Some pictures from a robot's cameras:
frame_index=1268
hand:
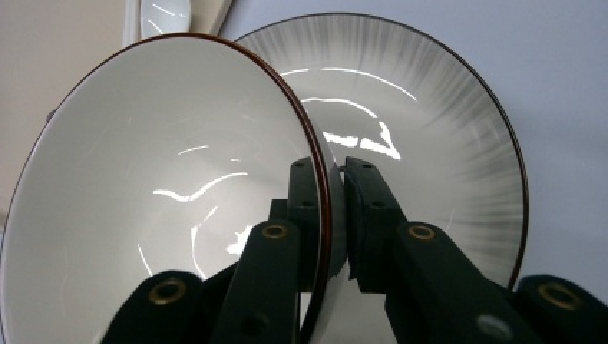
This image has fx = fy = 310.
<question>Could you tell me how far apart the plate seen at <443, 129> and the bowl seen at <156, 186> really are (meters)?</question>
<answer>0.153 metres</answer>
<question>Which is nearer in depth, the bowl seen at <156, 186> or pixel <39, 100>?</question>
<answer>The bowl seen at <156, 186></answer>
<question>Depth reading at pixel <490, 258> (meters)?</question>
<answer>0.115 metres</answer>
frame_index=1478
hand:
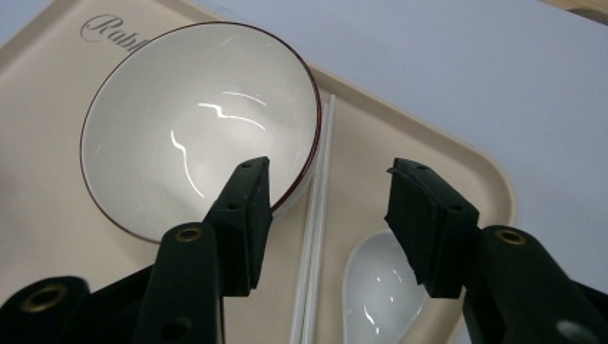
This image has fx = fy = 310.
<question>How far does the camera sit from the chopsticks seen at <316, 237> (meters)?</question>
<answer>0.182 metres</answer>
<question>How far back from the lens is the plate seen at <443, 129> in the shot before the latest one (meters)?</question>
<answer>0.143 metres</answer>
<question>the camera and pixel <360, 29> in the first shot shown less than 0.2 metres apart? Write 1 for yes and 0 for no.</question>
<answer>1</answer>
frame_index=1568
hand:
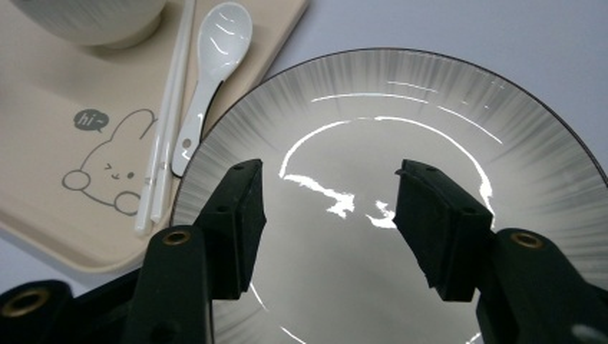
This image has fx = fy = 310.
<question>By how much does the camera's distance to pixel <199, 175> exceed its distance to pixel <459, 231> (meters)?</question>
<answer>0.086 metres</answer>
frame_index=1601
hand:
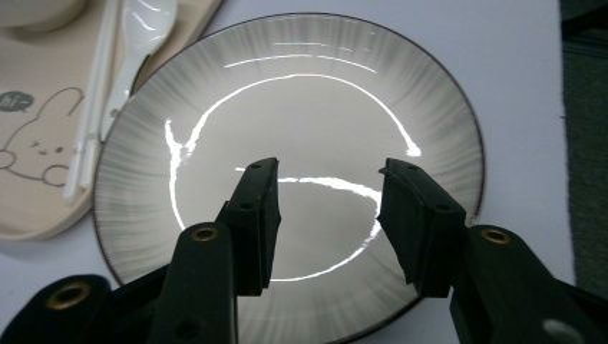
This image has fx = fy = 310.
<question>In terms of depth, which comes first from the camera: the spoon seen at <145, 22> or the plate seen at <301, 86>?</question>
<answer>The plate</answer>
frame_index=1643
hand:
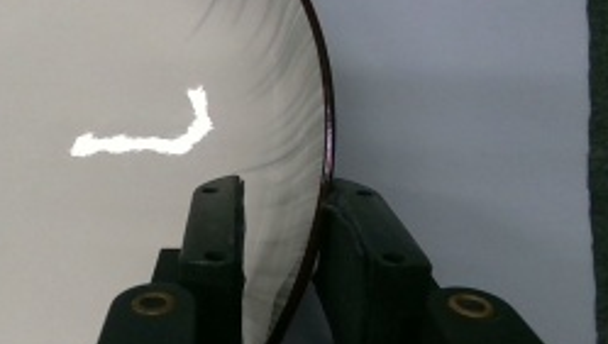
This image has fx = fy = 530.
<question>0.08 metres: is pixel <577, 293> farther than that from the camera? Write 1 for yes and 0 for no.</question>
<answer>1</answer>
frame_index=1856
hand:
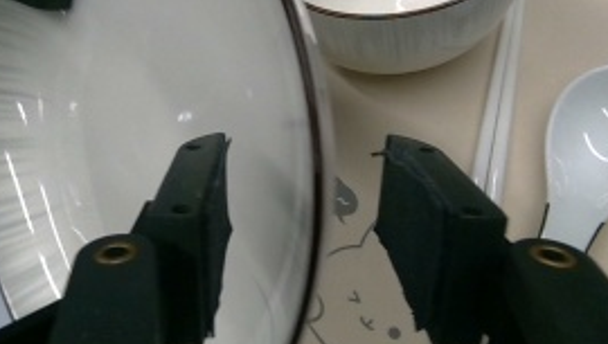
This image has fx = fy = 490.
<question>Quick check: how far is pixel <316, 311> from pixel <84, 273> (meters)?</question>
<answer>0.146 metres</answer>
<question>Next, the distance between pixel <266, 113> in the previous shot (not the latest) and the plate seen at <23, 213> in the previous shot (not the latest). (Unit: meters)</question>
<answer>0.075 metres</answer>
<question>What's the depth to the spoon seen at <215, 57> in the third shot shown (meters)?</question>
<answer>0.220 metres</answer>
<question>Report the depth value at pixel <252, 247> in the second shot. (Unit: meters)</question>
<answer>0.077 metres</answer>
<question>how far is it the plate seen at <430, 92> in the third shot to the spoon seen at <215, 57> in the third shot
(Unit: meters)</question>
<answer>0.146 metres</answer>
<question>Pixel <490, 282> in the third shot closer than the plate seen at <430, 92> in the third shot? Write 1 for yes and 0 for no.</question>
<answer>1</answer>
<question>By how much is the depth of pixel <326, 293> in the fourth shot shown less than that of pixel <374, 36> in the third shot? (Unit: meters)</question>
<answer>0.083 metres</answer>
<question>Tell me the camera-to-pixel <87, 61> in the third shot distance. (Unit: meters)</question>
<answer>0.262 metres</answer>
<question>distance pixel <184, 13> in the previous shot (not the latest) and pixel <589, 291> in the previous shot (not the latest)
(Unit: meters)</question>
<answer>0.117 metres</answer>
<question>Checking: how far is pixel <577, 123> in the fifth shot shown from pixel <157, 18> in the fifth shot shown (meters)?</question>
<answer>0.109 metres</answer>
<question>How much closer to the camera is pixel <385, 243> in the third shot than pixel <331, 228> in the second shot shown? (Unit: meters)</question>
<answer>0.034 metres</answer>
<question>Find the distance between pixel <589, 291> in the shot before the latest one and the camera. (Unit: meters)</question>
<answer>0.118 metres</answer>
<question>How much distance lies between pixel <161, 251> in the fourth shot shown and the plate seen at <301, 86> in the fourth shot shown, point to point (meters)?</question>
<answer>0.121 metres</answer>
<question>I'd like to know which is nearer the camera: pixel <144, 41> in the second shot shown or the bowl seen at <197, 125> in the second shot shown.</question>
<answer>The bowl seen at <197, 125> in the second shot shown</answer>
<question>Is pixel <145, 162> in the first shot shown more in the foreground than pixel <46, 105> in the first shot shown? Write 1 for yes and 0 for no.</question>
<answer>1</answer>
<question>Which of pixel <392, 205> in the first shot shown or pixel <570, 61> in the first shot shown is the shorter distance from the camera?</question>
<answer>Pixel <392, 205> in the first shot shown</answer>
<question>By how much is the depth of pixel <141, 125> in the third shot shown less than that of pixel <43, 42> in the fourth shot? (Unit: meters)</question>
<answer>0.034 metres</answer>
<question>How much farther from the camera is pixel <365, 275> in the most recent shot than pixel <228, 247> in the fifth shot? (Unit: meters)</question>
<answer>0.126 metres</answer>
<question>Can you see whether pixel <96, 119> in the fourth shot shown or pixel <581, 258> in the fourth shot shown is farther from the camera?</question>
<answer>Pixel <581, 258> in the fourth shot shown</answer>
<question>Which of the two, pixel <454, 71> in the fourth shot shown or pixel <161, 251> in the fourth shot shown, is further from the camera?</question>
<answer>Pixel <454, 71> in the fourth shot shown</answer>
